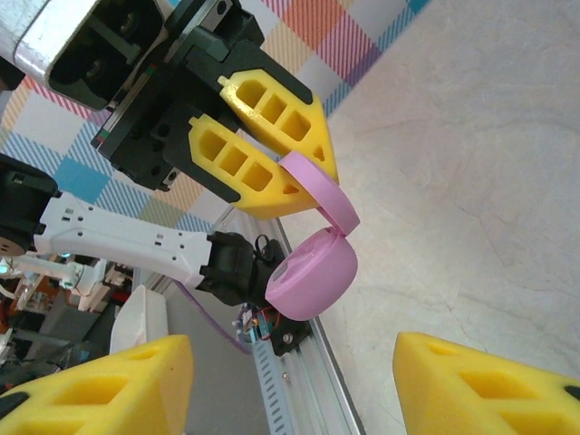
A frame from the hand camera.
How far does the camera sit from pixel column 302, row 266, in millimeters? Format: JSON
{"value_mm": 133}
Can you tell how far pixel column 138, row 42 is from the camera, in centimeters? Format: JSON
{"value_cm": 12.0}
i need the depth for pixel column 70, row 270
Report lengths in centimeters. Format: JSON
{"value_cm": 123.8}
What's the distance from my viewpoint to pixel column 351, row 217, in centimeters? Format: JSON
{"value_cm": 12.8}
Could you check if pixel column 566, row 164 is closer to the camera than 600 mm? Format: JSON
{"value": true}
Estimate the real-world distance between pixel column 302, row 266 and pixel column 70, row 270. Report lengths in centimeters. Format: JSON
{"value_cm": 135.2}
